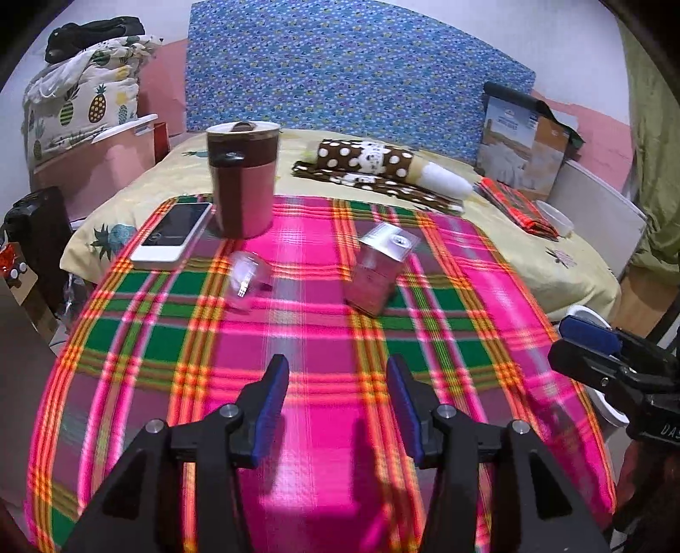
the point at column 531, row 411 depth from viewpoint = 182 millimeters
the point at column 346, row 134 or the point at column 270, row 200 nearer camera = The point at column 270, row 200
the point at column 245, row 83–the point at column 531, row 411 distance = 1493 millimeters
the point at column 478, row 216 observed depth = 707 millimeters
